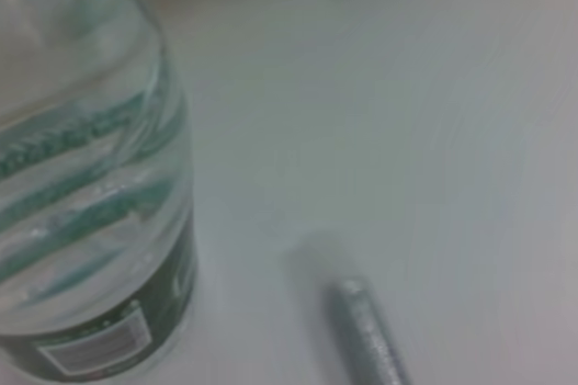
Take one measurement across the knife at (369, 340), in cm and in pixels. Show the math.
Physical span ≈ 1.6 cm
Edges: (340, 352), (388, 333)
Span in pixels = √((388 - 340)² + (352 - 333)²) = 52 px
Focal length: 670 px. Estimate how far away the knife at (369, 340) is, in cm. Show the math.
Depth = focal length × physical span / span in pixels = 670 × 1.6 / 52 = 20.6 cm
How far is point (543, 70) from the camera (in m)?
0.257
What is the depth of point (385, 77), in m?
0.251
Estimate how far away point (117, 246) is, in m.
0.122
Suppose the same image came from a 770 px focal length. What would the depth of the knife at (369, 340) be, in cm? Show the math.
Depth = focal length × physical span / span in pixels = 770 × 1.6 / 52 = 23.7 cm
